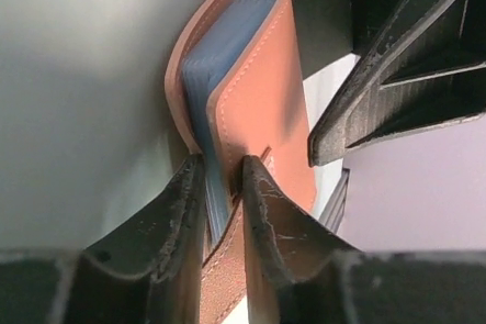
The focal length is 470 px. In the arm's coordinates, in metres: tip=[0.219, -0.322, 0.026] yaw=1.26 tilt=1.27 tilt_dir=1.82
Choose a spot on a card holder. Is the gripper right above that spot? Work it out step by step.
Card holder: at (234, 79)
Going straight down, the gripper lands at: (164, 156)
Gap right in the picture: about -0.004 m
Gap up in the picture: about 0.029 m
Picture right, in the arm's axes = (cos(yaw), sin(yaw)) = (cos(1.26), sin(1.26)) = (0.306, 0.952)
Picture up, in the arm's axes = (-sin(yaw), cos(yaw)) = (-0.952, 0.306)
Move = gap right * picture right + gap up * picture up = -0.004 * (0.306, 0.952) + 0.029 * (-0.952, 0.306) = (-0.029, 0.005) m
New position = tip + move = (0.219, -0.322) + (-0.029, 0.005) = (0.190, -0.317) m
Length of the move = sqrt((-0.029)^2 + 0.005^2) = 0.029 m
Lined up (within 0.02 m)? 0.029 >= 0.02, so no
